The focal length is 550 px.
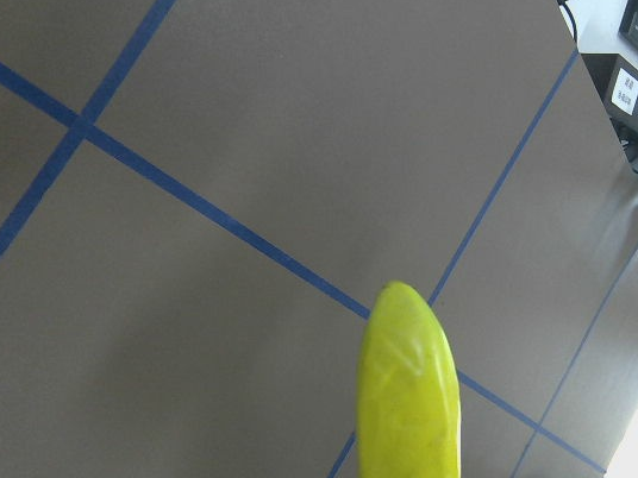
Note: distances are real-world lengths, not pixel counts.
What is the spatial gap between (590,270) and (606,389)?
300mm

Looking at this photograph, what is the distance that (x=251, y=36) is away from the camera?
15.56 inches

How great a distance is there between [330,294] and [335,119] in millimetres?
158

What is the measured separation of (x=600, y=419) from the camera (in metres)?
1.006

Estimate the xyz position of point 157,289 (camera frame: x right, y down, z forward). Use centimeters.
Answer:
(-11.7, 3.7, 40.3)

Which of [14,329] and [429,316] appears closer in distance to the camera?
[429,316]

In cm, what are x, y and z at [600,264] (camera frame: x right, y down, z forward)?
(43.0, 3.9, 83.3)

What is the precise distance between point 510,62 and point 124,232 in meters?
0.425

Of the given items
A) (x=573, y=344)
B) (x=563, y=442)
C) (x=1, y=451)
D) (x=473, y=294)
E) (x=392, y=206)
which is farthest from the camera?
(x=563, y=442)

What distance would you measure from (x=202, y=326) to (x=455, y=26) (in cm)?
35.3

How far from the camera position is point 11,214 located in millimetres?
333

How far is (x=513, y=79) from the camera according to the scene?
586mm

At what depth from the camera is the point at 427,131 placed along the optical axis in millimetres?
528

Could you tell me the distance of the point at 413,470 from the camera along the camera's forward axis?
0.569 feet

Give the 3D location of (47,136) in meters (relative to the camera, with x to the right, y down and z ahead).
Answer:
(-0.162, -0.061, 0.334)

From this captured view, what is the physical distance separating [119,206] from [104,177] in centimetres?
2.2

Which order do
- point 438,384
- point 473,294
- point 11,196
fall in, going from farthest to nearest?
point 473,294 > point 11,196 > point 438,384

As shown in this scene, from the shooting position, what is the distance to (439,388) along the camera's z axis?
0.180 metres

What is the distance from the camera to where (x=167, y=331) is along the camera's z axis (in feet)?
1.368

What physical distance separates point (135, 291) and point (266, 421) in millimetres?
187

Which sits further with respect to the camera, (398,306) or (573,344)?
(573,344)

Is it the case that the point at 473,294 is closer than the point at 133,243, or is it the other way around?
the point at 133,243

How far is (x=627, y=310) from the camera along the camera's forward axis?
0.947 metres
